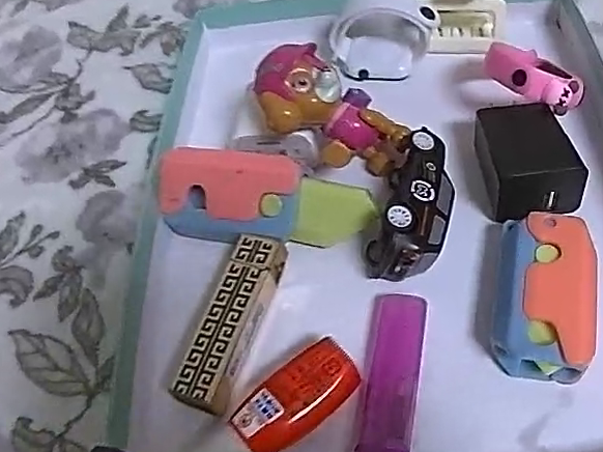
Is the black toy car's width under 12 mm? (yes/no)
no

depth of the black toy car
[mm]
about 255 mm

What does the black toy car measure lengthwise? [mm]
about 67 mm

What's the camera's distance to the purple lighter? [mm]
about 260 mm

